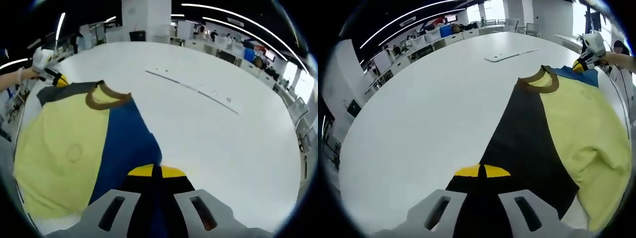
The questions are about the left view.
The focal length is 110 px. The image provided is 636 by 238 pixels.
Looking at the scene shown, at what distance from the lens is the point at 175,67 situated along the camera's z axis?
33.5cm

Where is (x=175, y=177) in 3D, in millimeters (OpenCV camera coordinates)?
(16, 51, 80)

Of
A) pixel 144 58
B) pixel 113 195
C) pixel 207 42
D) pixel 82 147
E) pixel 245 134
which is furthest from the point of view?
pixel 207 42

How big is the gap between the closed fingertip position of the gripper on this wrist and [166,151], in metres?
0.014

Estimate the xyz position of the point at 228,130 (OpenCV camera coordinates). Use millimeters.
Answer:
(130, 22, 159)

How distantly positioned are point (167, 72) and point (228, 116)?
0.214m

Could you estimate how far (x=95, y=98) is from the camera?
0.685 ft

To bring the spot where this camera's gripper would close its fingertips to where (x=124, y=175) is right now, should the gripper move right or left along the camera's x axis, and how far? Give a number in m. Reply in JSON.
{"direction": "left", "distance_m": 0.051}

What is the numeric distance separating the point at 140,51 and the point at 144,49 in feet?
0.257

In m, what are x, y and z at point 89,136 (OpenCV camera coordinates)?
(-0.108, 0.028, 0.142)

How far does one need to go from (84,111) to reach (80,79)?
213mm

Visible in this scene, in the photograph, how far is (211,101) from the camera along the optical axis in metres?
0.214

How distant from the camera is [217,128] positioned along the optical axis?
163 mm

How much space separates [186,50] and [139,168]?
0.764m

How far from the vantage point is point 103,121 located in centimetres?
16.3

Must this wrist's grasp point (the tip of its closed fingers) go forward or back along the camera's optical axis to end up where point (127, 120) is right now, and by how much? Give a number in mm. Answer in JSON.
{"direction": "forward", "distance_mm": 38}

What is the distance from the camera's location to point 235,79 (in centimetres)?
32.6

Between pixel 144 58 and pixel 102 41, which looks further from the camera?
pixel 102 41

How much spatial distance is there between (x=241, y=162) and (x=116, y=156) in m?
0.190

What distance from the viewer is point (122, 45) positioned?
0.789 metres

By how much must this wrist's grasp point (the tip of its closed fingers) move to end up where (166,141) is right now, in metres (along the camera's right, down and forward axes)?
(0.001, -0.023, 0.019)

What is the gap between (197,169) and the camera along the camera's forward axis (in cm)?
11.9

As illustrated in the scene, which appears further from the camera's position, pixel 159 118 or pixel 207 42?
pixel 207 42

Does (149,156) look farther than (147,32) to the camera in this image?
No

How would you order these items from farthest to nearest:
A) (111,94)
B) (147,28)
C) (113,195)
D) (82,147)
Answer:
(147,28) → (111,94) → (82,147) → (113,195)

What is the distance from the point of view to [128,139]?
5.62 inches

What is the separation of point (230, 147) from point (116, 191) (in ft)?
0.557
